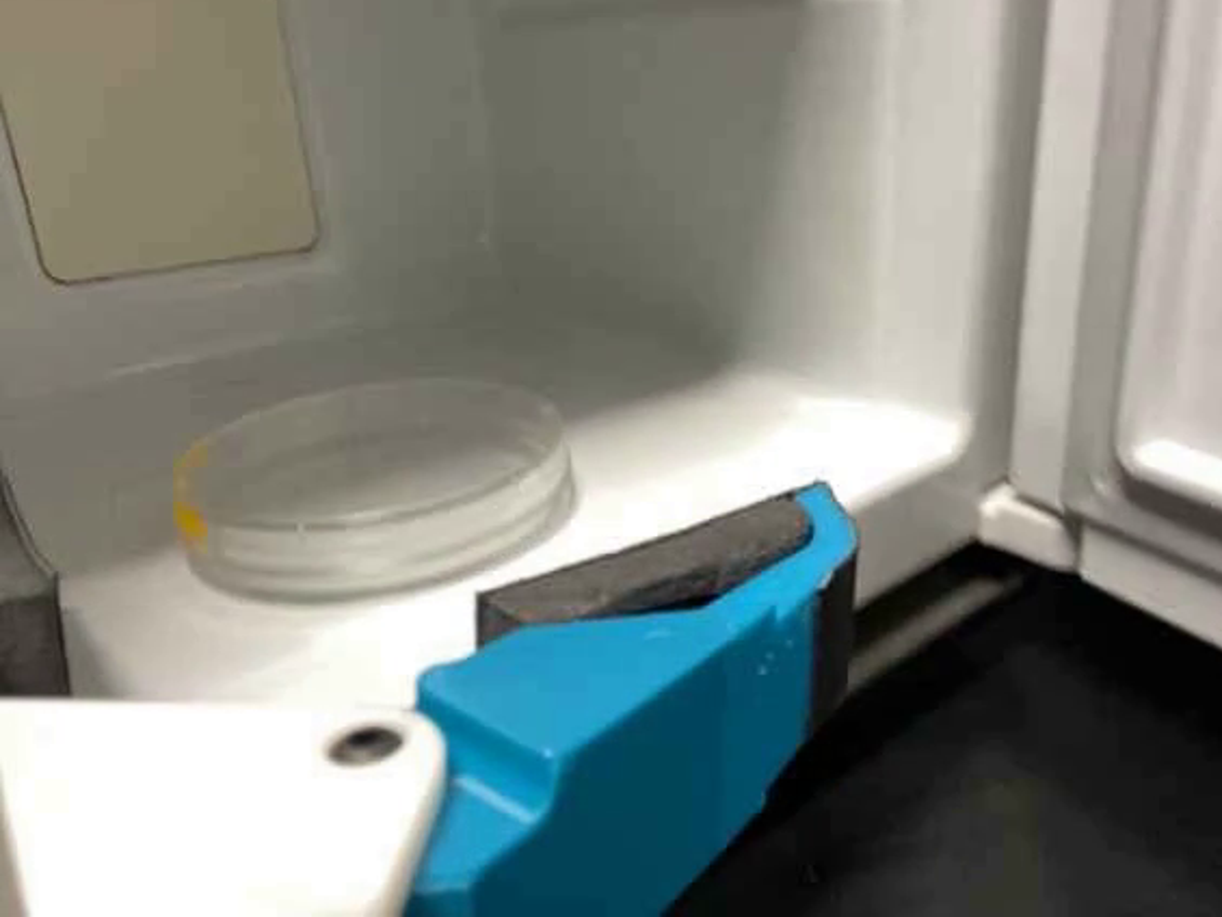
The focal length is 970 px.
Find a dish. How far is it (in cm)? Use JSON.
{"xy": [368, 474], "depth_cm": 26.3}
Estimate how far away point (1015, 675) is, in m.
0.28
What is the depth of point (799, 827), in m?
0.23
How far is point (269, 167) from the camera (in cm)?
40.5
